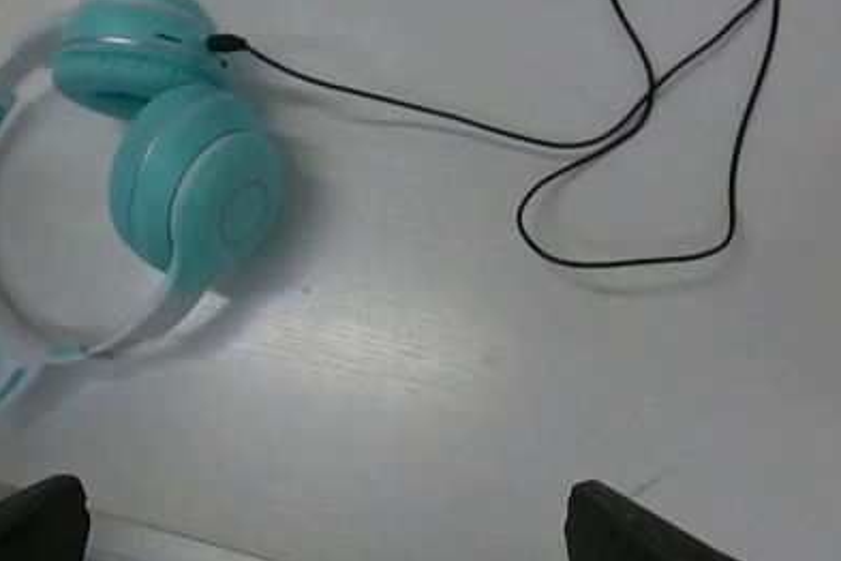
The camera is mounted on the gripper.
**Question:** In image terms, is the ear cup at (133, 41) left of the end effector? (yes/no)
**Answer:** Yes.

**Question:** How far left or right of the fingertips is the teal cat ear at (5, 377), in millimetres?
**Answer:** 184 millimeters to the left.

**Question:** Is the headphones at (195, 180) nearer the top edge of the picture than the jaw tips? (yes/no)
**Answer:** Yes.

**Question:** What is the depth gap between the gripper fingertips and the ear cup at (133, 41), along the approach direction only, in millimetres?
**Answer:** 283 millimeters.

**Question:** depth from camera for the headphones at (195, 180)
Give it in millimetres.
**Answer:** 368 millimeters.

